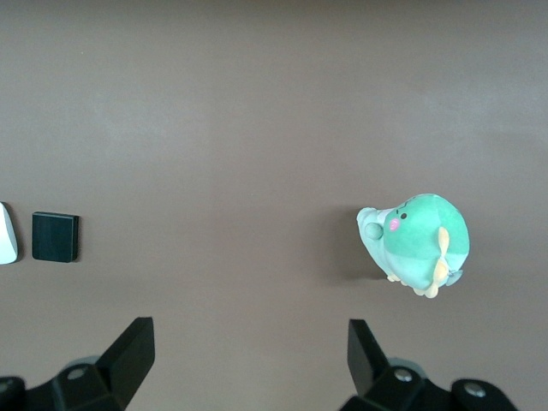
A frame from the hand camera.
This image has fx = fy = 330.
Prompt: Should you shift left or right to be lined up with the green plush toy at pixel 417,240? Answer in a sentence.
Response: For alignment with the green plush toy at pixel 417,240, the direction of travel is right.

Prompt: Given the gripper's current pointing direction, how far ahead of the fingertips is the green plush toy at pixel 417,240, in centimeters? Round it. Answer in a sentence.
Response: The forward offset of the green plush toy at pixel 417,240 from the gripper's fingertips along the gripper's axis is 24 centimeters.

